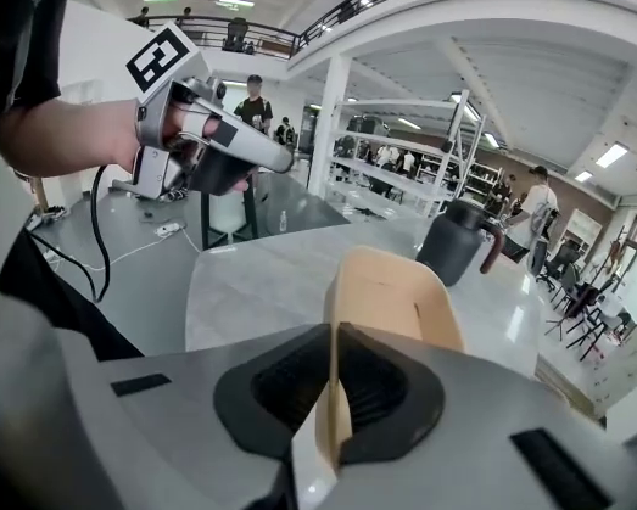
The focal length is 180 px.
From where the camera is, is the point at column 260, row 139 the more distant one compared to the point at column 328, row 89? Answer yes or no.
No
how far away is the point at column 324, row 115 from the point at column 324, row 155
About 24.4 inches
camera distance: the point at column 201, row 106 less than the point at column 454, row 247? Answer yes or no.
Yes
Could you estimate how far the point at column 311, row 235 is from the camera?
About 21.4 inches
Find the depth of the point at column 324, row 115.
About 90.1 inches
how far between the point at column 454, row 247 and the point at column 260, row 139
About 16.4 inches
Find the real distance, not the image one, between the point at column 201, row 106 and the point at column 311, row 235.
About 17.5 inches
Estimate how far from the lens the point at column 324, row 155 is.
About 102.6 inches
